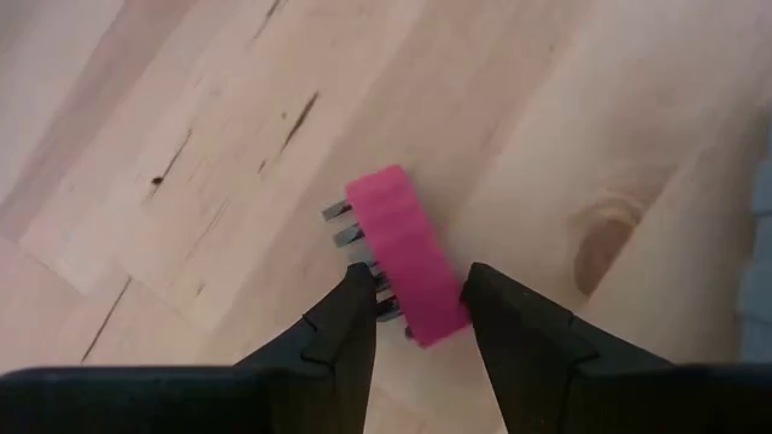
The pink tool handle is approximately 0.016 meters in width.
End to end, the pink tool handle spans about 0.046 meters.
